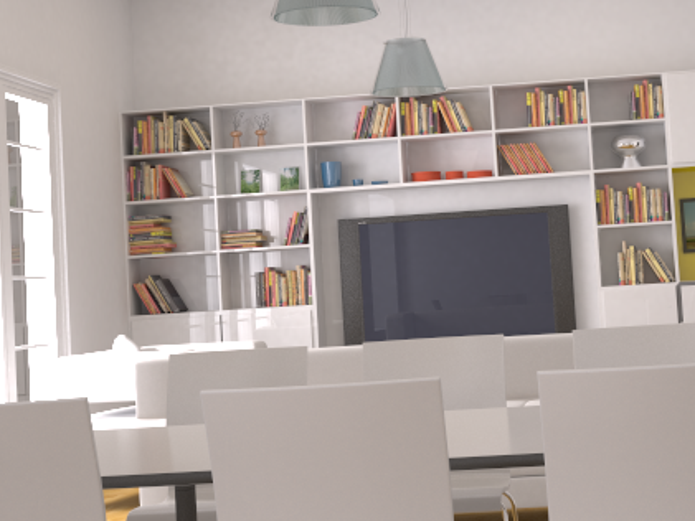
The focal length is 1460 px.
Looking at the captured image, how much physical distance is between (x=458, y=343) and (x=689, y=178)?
5755mm

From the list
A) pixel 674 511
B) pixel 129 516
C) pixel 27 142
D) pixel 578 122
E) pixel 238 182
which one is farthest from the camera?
pixel 238 182

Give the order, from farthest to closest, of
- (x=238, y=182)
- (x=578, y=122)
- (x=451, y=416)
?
(x=238, y=182)
(x=578, y=122)
(x=451, y=416)

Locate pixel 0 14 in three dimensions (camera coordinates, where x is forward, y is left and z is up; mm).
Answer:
(8672, 2005, 1439)

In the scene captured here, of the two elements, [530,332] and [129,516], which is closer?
[129,516]

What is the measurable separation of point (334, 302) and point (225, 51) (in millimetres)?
2036

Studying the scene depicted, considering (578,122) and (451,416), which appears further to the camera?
(578,122)

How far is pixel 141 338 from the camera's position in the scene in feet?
34.8

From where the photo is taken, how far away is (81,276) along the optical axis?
9756 mm

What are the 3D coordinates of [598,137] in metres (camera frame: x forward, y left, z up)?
(10.33, -1.79, 0.88)

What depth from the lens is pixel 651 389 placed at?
274 centimetres

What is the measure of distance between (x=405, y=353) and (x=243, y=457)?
2.03 m

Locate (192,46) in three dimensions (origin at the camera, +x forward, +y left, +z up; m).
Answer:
(10.95, 1.15, 1.59)

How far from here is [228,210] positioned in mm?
10804

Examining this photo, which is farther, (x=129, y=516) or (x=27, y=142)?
(x=27, y=142)

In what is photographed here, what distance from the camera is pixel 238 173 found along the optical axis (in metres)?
10.8

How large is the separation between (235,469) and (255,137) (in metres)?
7.94

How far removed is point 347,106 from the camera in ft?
34.9

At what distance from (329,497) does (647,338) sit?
2141 millimetres

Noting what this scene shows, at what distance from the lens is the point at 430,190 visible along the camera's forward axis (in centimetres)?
1053

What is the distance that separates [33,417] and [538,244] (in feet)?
25.0

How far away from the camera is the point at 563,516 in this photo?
286 centimetres

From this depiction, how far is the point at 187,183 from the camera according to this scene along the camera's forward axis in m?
10.9
